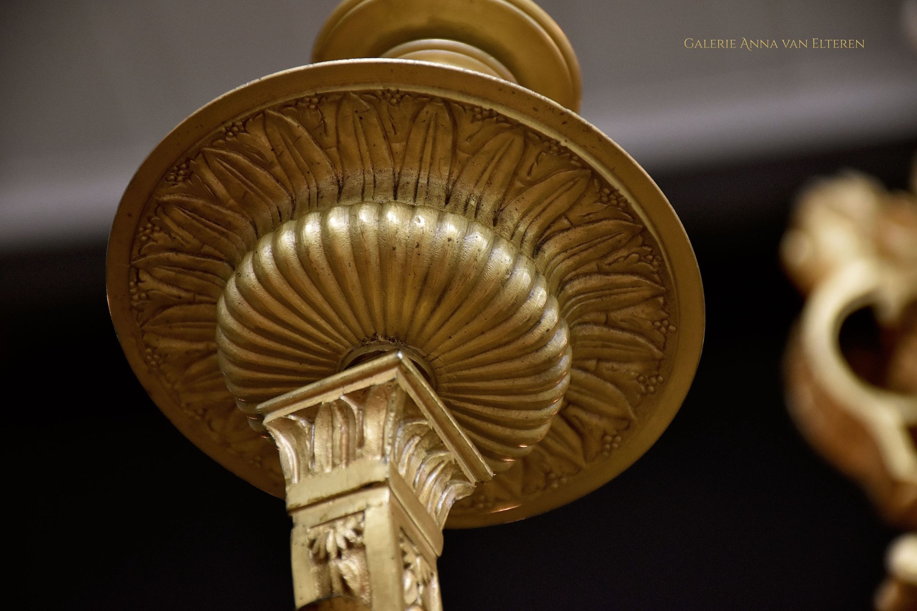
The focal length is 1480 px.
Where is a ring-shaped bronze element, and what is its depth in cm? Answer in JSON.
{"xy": [443, 174], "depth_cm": 25.4}
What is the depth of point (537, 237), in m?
0.259
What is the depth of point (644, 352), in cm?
27.0
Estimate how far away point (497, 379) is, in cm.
25.5
